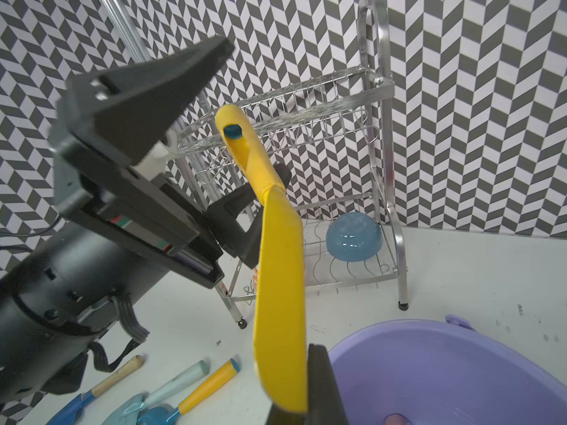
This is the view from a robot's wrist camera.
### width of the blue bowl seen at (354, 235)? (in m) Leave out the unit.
0.105

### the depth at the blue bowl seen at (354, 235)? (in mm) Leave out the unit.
446

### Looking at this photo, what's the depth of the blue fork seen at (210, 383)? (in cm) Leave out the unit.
38.1

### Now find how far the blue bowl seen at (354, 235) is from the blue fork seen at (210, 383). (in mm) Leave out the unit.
339

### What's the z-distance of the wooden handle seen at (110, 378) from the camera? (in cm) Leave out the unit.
44.1

